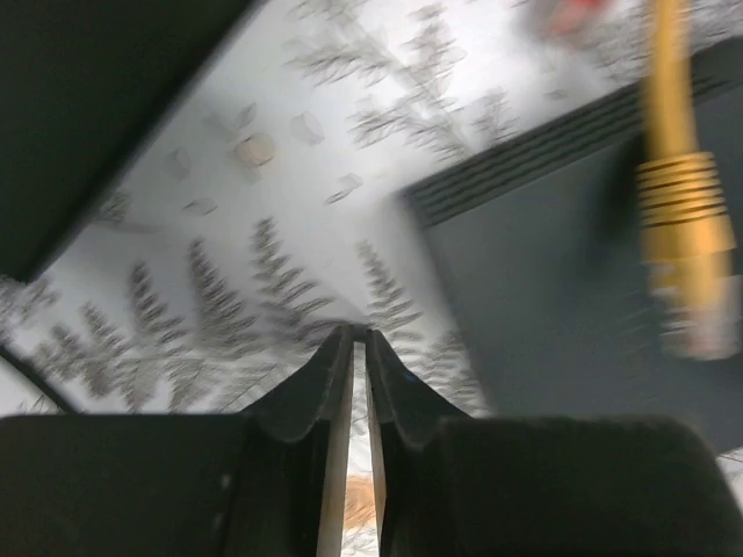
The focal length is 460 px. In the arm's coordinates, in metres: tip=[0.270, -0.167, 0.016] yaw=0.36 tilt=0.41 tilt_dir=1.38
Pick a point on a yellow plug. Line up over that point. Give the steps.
Yellow plug: pixel (687, 232)
Where the gripper would land: (356, 333)
Error right in the image ≈ 0.055 m
Error up in the image ≈ 0.055 m
Image right, in the arm's axes = (cos(yaw), sin(yaw)) = (cos(0.36), sin(0.36)) = (0.936, 0.352)
Image up, in the arm's axes = (-sin(yaw), cos(yaw)) = (-0.352, 0.936)
Move = error right * image right + error up * image up = 0.055 * (0.936, 0.352) + 0.055 * (-0.352, 0.936) = (0.032, 0.071) m
New position = tip + move = (0.270, -0.167) + (0.032, 0.071) = (0.302, -0.096) m
Length of the move = sqrt(0.032^2 + 0.071^2) = 0.078 m
Already lined up (within 0.02 m)? 0.078 >= 0.02, so no
